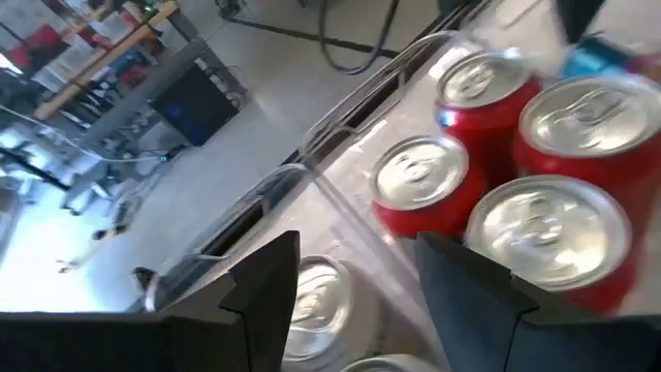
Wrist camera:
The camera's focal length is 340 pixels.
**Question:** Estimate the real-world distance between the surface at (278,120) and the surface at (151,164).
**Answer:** 4.9 feet.

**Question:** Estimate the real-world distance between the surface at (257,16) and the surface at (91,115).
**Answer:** 8.1 feet.

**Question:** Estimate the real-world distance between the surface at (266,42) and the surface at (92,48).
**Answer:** 5.8 feet.

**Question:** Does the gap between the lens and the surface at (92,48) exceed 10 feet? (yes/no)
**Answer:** No.

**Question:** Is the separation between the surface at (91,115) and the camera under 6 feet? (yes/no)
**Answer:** No.

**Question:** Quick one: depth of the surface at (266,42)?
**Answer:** 11.9 feet.

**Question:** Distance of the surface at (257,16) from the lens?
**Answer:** 14.3 feet.

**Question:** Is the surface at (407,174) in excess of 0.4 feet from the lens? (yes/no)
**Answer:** Yes.

